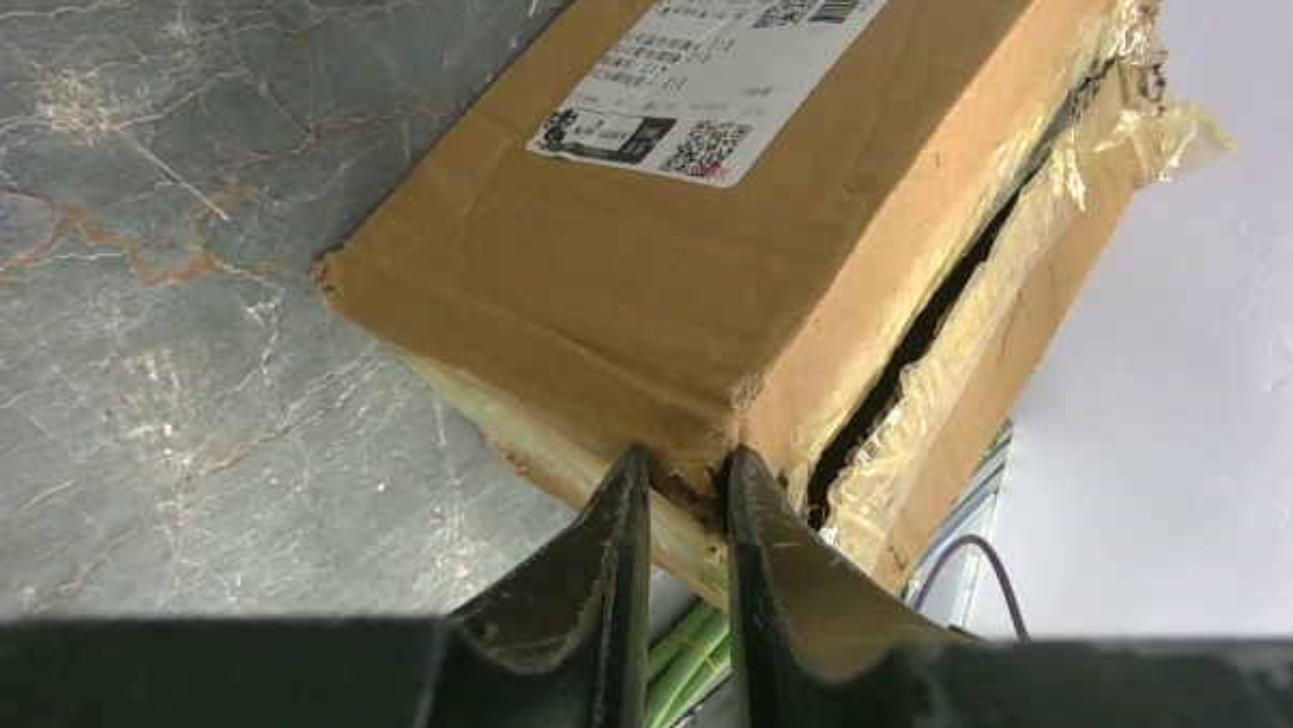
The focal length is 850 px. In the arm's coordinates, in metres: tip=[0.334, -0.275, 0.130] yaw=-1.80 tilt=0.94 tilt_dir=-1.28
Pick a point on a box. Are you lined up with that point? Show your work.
Box: at (679, 239)
Going straight down, the gripper lands at: (496, 380)
Offset right in the picture: about 0.022 m
Offset up in the picture: about 0.032 m
Picture right, in the arm's axes = (cos(yaw), sin(yaw)) = (cos(-1.80), sin(-1.80)) = (-0.227, -0.974)
Picture up, in the arm's axes = (-sin(yaw), cos(yaw)) = (0.974, -0.227)
Move = offset right * picture right + offset up * picture up = 0.022 * (-0.227, -0.974) + 0.032 * (0.974, -0.227) = (0.026, -0.029) m
Target = tip + move = (0.334, -0.275) + (0.026, -0.029) = (0.360, -0.304) m
Length of the move = sqrt(0.026^2 + (-0.029)^2) = 0.039 m
Lined up (within 0.02 m)? 0.039 >= 0.02, so no
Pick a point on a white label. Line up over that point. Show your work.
White label: at (690, 97)
Going straight down, the gripper lands at: (496, 380)
Offset right in the picture: about 0.054 m
Offset up in the picture: about 0.053 m
Picture right, in the arm's axes = (cos(yaw), sin(yaw)) = (cos(-1.80), sin(-1.80)) = (-0.227, -0.974)
Picture up, in the arm's axes = (-sin(yaw), cos(yaw)) = (0.974, -0.227)
Move = offset right * picture right + offset up * picture up = 0.054 * (-0.227, -0.974) + 0.053 * (0.974, -0.227) = (0.039, -0.065) m
Target = tip + move = (0.334, -0.275) + (0.039, -0.065) = (0.373, -0.340) m
Length of the move = sqrt(0.039^2 + (-0.065)^2) = 0.076 m
Already lined up (within 0.02 m)? 0.076 >= 0.02, so no
